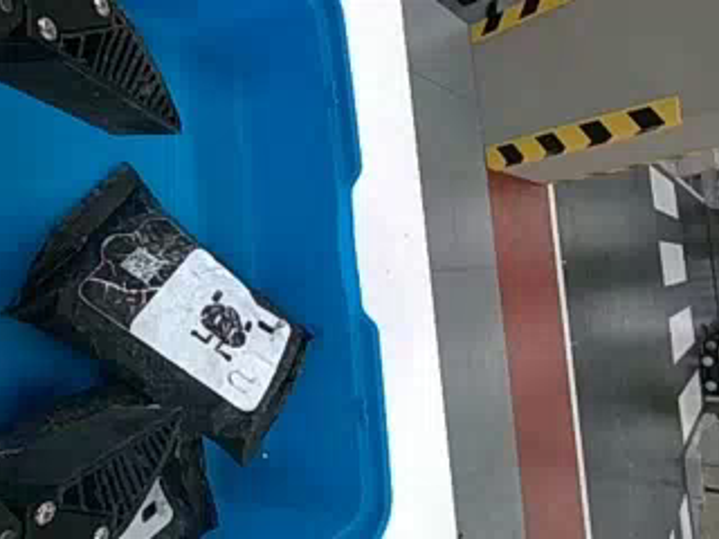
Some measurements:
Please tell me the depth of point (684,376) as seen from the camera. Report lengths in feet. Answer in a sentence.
Its depth is about 20.2 feet.
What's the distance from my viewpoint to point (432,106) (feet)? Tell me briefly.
Depth: 6.6 feet.
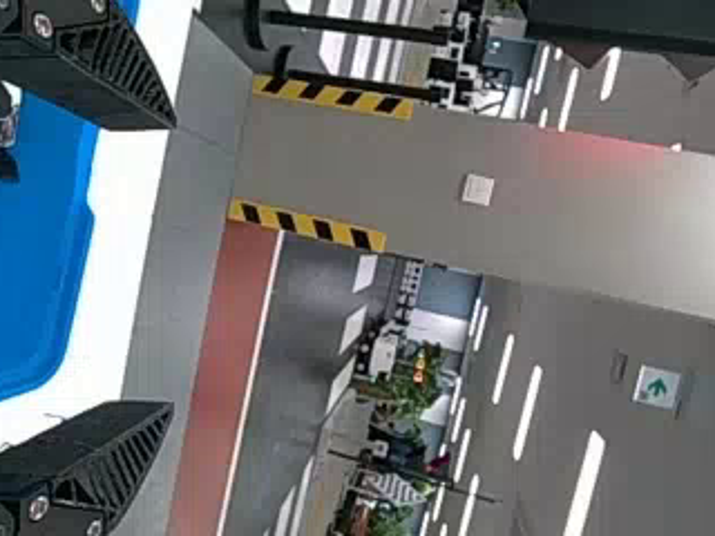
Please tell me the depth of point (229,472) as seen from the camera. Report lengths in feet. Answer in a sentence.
Its depth is about 11.5 feet.
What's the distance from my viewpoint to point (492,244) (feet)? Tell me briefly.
Depth: 7.2 feet.
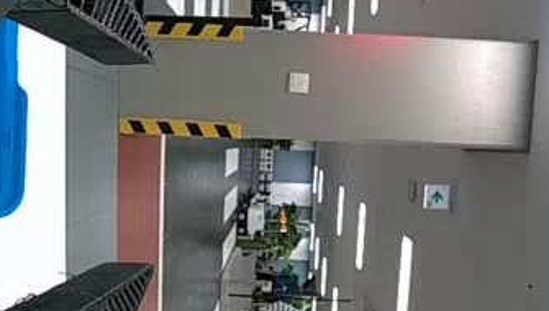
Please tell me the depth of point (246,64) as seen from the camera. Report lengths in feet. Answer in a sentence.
Its depth is about 7.5 feet.
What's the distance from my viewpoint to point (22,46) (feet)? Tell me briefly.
Depth: 1.4 feet.
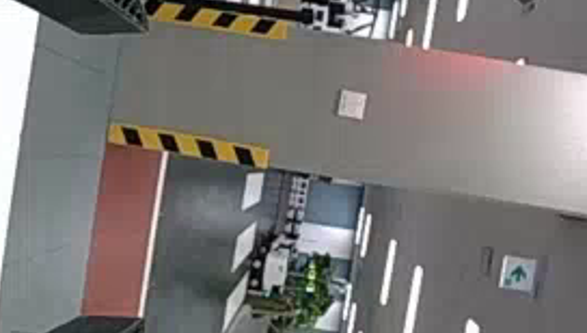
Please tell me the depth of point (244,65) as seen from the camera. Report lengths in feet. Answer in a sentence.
Its depth is about 7.6 feet.
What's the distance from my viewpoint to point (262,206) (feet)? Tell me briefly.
Depth: 30.4 feet.
